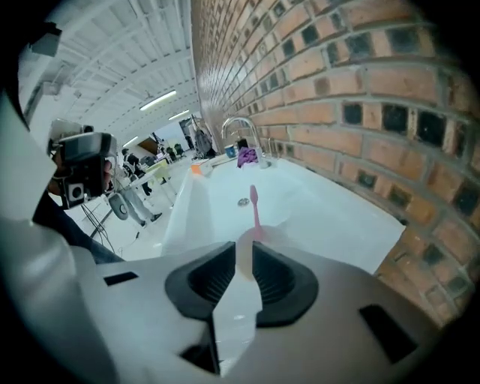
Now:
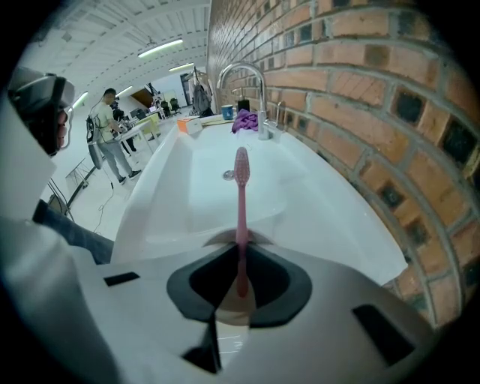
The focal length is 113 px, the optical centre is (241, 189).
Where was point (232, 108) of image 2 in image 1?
[234, 147]
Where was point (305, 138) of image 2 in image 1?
[295, 159]
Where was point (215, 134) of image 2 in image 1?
[224, 171]
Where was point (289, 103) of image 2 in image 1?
[276, 137]
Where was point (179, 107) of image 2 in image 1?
[183, 151]
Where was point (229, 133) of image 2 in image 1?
[236, 168]
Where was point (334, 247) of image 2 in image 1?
[333, 231]
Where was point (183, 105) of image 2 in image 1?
[186, 148]
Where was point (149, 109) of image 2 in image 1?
[156, 155]
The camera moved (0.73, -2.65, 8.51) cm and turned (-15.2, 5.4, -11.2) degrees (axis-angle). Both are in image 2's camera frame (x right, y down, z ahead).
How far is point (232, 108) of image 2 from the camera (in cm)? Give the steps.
Match in image 1: (234, 147)
Lens distortion: too large to triangulate
Estimated depth ≈ 62.7 cm
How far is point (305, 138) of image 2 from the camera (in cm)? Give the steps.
Match in image 1: (295, 159)
Lens distortion: too large to triangulate
Estimated depth ≈ 27.7 cm
